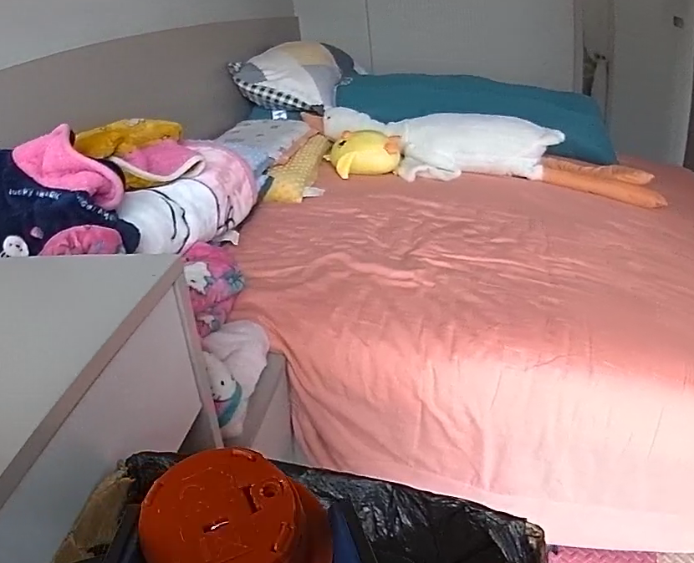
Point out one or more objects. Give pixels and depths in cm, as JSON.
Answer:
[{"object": "pink bed", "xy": [533, 345], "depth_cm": 81.0}, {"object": "orange ribbed cap", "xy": [232, 551], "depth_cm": 8.7}]

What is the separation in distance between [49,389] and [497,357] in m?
0.676

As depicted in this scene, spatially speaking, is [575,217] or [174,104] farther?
[174,104]

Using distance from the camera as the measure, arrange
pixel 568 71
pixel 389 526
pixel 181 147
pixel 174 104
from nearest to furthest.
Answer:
1. pixel 389 526
2. pixel 181 147
3. pixel 174 104
4. pixel 568 71

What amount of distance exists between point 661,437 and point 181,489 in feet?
2.973

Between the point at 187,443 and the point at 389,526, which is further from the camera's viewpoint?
the point at 187,443

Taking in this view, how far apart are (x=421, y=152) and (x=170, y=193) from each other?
86.5cm

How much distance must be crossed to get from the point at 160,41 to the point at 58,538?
135.3cm

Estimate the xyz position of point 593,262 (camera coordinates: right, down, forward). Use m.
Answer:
(0.551, -0.066, 1.056)

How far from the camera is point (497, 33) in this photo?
2.560m

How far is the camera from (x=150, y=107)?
1244 millimetres

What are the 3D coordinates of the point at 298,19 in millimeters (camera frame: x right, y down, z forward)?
(-192, -1499, 2646)

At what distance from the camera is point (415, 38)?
8.676 feet

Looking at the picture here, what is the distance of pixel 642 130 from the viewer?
11.392 feet

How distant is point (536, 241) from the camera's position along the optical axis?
1.131 m

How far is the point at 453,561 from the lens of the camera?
320 millimetres

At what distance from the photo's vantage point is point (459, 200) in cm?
133.8

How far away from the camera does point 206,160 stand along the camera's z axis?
997 millimetres
